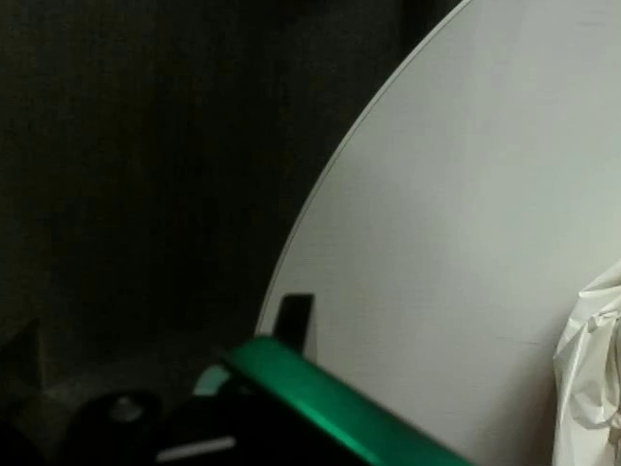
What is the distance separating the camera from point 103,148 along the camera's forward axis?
160.9 centimetres

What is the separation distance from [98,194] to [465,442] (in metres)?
1.34

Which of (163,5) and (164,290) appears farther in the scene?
(164,290)

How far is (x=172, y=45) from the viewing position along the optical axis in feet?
4.95

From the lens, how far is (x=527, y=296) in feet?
1.41

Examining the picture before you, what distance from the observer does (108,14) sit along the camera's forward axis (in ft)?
4.95

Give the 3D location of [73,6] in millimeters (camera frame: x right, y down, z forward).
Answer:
(-496, -479, 1514)

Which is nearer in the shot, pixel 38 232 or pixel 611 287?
pixel 611 287

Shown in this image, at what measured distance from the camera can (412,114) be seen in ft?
1.33

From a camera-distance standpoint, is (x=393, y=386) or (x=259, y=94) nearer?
(x=393, y=386)

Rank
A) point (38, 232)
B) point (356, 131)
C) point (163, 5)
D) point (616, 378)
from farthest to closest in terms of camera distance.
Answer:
point (38, 232) → point (163, 5) → point (356, 131) → point (616, 378)

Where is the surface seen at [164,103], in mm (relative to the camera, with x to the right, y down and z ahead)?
(-316, -283, 1555)

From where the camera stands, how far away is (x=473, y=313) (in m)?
0.44

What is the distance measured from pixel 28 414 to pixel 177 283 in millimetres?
525

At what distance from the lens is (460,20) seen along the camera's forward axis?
386mm

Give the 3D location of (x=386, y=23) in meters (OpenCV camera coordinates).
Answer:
(0.158, -0.434, 1.426)

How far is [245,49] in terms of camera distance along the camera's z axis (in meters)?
1.49

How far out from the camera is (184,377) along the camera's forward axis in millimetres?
1785

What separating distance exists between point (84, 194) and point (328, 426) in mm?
1646

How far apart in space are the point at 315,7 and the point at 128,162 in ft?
1.80

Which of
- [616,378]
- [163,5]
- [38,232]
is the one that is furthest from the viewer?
[38,232]

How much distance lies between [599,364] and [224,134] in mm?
1276

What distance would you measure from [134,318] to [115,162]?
389 millimetres
